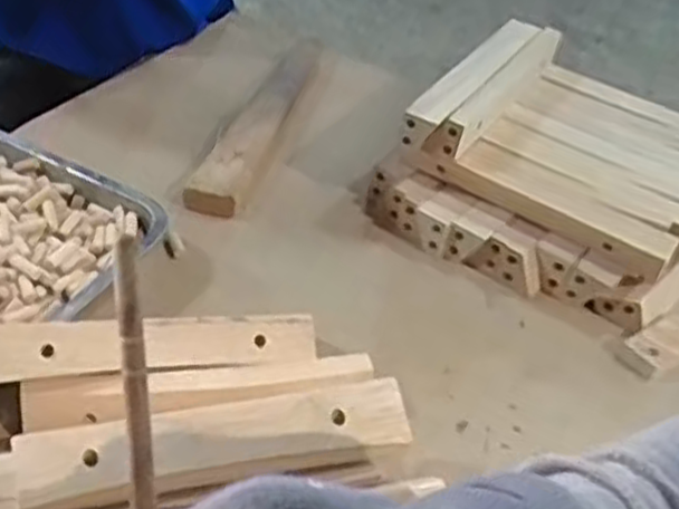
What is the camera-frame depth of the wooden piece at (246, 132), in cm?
94.4
